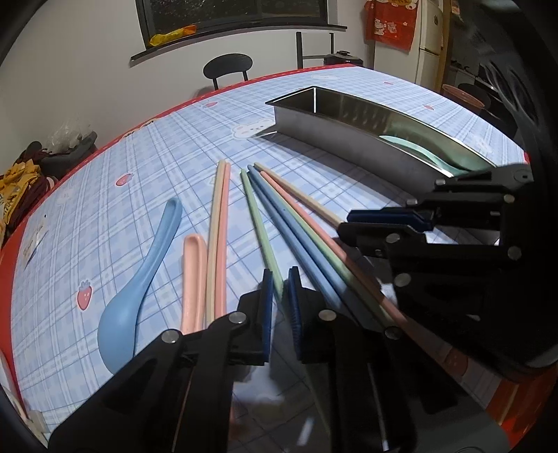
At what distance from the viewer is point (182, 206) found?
16.6 centimetres

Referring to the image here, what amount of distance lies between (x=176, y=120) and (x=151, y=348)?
0.380 metres

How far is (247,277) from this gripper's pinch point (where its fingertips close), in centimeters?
2.1

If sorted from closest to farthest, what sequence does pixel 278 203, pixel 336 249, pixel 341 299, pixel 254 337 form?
1. pixel 254 337
2. pixel 341 299
3. pixel 336 249
4. pixel 278 203

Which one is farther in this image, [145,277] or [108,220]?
[108,220]

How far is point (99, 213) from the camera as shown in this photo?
0.622ft

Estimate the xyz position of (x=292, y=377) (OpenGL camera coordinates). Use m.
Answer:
(0.007, -0.082, -0.094)

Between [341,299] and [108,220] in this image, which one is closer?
[341,299]

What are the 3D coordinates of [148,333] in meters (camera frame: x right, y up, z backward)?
(-0.087, -0.073, -0.110)

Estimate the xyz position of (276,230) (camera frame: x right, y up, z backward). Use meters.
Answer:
(-0.002, -0.005, -0.156)

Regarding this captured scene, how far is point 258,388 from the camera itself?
9.0 centimetres

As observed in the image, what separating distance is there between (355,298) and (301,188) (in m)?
0.103

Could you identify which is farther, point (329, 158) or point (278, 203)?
point (329, 158)

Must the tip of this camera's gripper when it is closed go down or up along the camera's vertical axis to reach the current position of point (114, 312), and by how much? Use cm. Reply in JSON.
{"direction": "down", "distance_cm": 2.4}

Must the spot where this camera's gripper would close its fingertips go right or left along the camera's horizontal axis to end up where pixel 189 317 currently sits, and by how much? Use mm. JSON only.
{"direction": "left", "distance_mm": 54}

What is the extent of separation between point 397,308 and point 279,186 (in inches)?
5.25

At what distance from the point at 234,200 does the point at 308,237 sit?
0.238 ft

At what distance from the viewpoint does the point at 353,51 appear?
134.7 cm

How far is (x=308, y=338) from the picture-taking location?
0.231ft

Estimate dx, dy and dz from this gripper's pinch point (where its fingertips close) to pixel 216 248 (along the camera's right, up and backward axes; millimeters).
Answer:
(-43, 17, -15)

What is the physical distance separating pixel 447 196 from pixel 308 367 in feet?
0.400

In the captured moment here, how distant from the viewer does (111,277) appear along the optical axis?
5.40 inches

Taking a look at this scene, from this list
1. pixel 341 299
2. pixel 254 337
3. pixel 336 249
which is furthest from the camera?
pixel 336 249

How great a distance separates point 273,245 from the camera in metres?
0.148

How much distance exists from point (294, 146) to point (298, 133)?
0.053 ft

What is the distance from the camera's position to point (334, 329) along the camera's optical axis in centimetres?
7.0

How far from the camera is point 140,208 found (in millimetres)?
185
